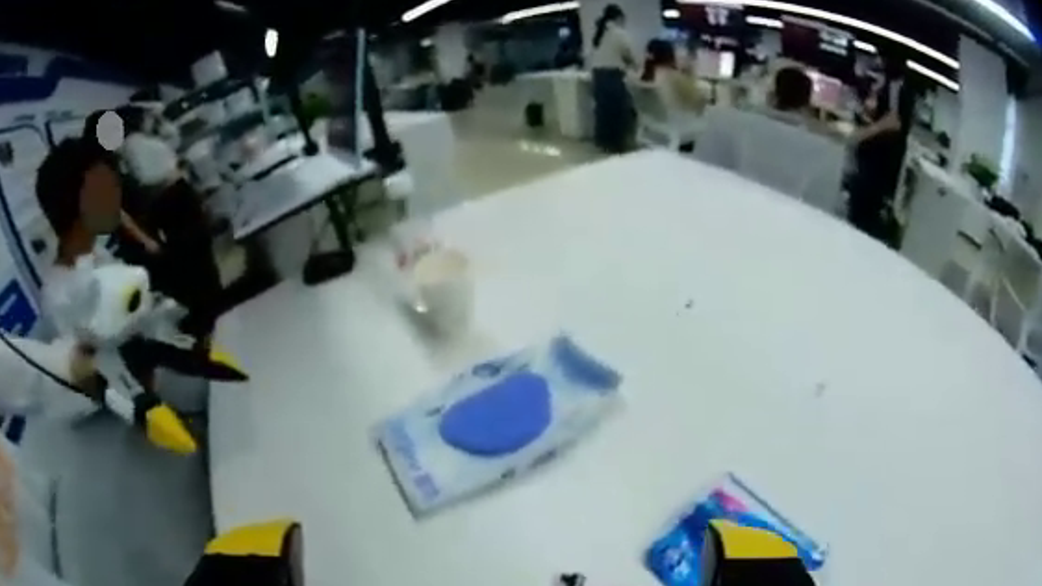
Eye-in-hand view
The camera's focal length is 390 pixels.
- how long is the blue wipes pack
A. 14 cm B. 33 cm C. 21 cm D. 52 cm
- C.
